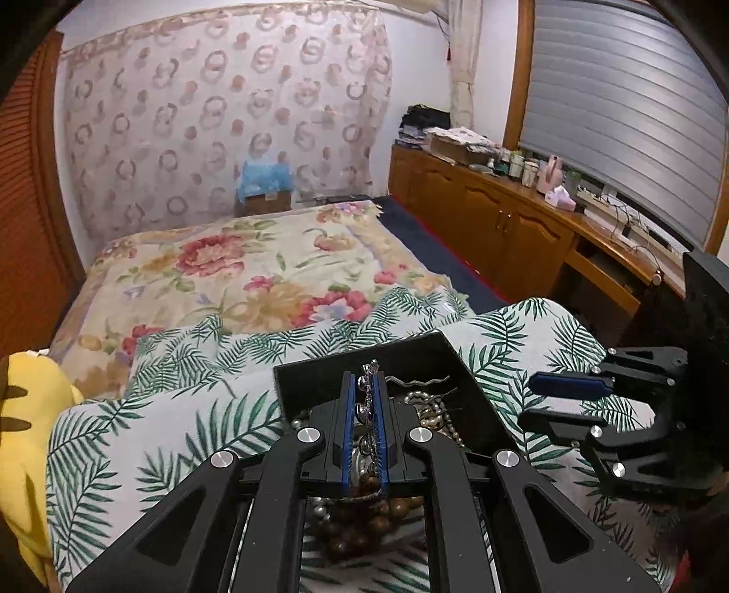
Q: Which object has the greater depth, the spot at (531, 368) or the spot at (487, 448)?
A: the spot at (531, 368)
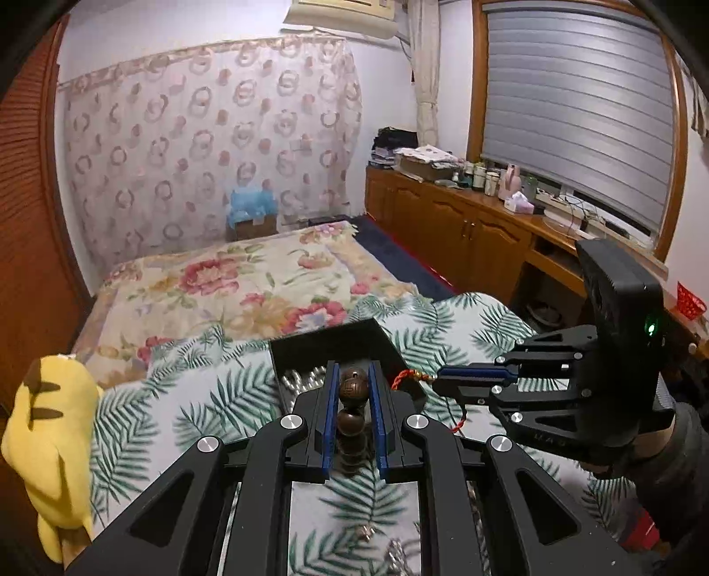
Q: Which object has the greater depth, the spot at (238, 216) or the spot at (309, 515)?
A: the spot at (238, 216)
